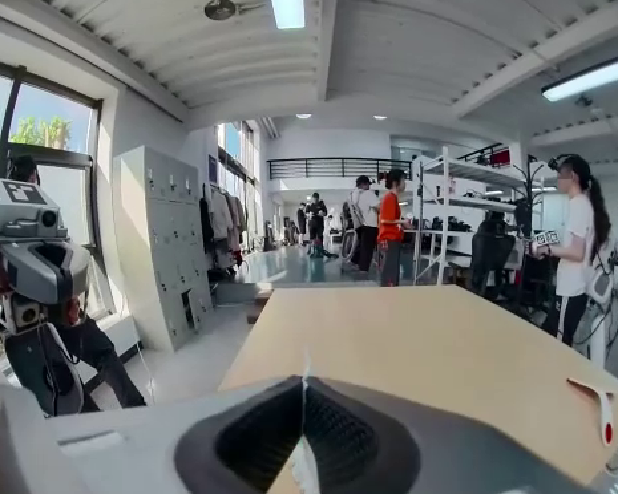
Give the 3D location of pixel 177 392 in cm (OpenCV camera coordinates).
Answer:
(-92.5, 98.3, 101.3)

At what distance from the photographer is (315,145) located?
5781 millimetres

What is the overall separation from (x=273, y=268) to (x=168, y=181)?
227.5 centimetres

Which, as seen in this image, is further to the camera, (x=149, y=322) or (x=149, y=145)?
(x=149, y=145)

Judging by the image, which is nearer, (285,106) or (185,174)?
(185,174)

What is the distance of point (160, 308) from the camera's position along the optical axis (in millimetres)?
1394

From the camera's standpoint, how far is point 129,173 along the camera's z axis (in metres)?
1.286

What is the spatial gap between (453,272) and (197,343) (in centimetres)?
279.4

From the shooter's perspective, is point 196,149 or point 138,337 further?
point 196,149

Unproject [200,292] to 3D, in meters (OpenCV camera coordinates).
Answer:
(-1.210, 0.483, 2.010)

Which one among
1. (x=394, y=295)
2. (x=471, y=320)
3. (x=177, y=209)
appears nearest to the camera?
(x=471, y=320)

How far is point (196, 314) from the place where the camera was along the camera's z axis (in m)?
1.829

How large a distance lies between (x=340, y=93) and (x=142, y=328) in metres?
3.382

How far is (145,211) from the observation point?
1317mm

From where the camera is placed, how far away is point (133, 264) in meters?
1.362

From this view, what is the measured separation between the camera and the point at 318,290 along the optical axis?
0.956 meters

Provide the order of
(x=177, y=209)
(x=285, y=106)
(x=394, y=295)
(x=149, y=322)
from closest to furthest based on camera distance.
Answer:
(x=394, y=295) < (x=149, y=322) < (x=177, y=209) < (x=285, y=106)

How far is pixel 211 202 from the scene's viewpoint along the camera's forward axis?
2718mm

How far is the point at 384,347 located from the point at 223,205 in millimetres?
2959

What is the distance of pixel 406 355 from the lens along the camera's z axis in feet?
1.396

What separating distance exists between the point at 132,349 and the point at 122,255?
873mm

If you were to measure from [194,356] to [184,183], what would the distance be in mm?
1662

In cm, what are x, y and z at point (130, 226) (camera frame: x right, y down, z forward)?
(-144.7, -21.7, 132.9)
